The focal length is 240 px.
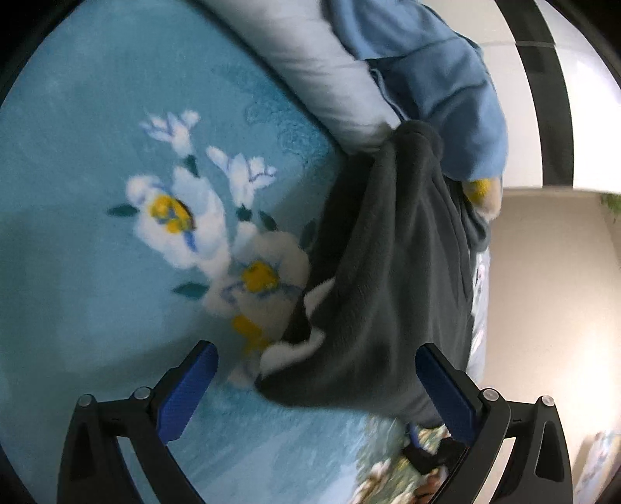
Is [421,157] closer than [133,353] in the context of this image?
No

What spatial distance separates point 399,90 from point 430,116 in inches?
1.65

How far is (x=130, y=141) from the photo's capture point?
0.079 metres

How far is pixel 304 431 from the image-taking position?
164 millimetres

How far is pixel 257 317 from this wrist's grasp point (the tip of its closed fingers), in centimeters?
3.5

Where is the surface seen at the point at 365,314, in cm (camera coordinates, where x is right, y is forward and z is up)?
(2.3, 10.9, -2.2)

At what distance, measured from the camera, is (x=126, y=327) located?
8.3cm

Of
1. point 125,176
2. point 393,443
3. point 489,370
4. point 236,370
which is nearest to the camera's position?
point 125,176

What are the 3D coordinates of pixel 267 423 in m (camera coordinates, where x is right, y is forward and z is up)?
(-0.034, 0.139, -0.109)

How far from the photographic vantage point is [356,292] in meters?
0.112

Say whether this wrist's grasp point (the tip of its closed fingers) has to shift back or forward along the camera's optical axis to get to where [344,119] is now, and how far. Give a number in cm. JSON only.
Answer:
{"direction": "forward", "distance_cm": 2.6}

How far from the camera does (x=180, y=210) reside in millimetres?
103

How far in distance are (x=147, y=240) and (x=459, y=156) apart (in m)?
0.279

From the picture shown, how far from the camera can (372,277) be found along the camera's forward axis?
0.115 meters

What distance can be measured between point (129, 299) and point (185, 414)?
0.058 meters

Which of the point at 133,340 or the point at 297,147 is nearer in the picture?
the point at 133,340

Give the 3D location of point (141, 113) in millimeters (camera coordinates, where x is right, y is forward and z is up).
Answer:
(-93, 80, 83)

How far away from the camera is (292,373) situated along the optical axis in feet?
0.339

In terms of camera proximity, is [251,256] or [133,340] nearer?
[133,340]

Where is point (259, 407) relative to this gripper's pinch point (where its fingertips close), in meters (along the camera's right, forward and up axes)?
(-0.037, 0.005, -0.058)

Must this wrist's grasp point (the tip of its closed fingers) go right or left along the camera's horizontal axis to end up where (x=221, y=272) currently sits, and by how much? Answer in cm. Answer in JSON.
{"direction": "left", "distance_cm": 5.0}

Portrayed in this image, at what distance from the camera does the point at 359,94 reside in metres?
0.150

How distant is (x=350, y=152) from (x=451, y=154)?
4.82 inches

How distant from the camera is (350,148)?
0.178 meters

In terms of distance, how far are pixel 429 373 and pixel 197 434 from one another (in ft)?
0.434

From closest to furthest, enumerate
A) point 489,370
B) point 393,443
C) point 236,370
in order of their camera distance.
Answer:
point 236,370 < point 393,443 < point 489,370

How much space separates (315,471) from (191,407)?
0.184 meters
